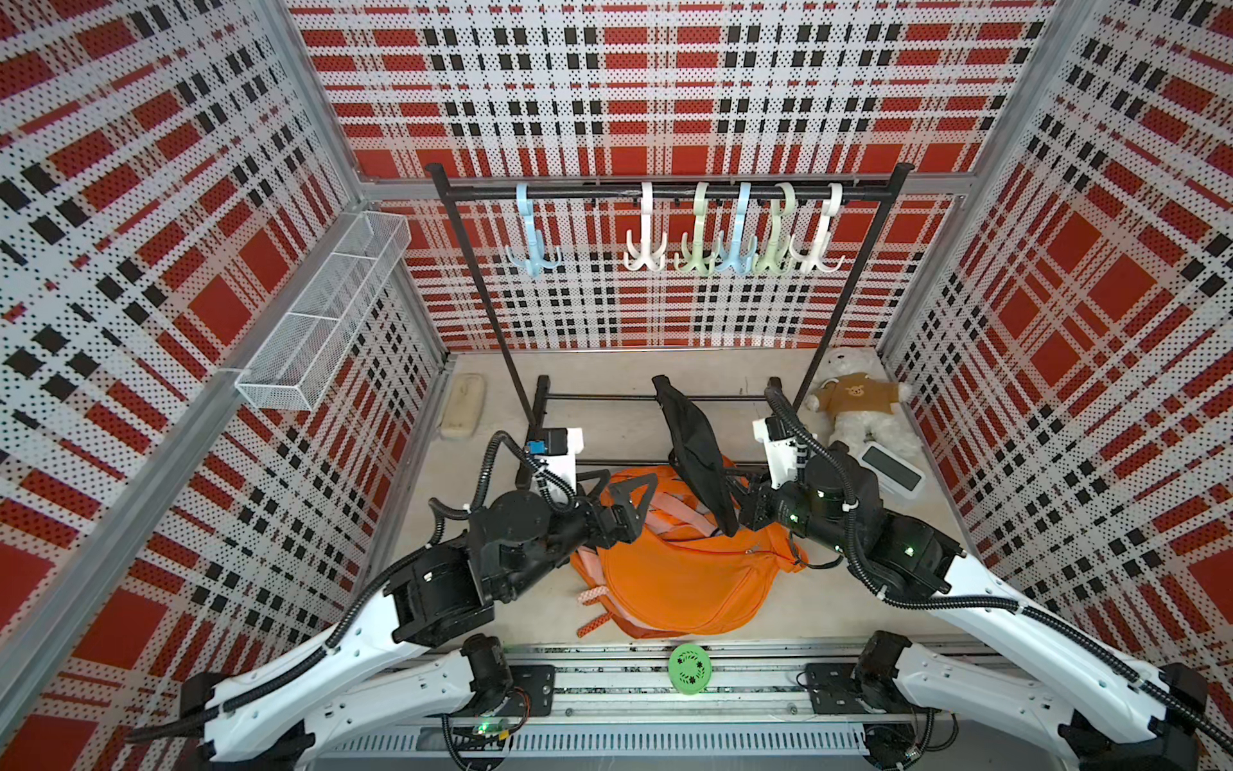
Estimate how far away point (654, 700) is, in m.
0.748
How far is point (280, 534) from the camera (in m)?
0.731
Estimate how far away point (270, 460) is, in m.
0.714
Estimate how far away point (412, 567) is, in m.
0.460
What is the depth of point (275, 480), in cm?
72.1
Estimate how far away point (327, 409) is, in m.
0.845
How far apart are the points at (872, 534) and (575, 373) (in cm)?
82.0
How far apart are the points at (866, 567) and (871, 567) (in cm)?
0.7
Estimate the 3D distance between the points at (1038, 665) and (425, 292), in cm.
122.7
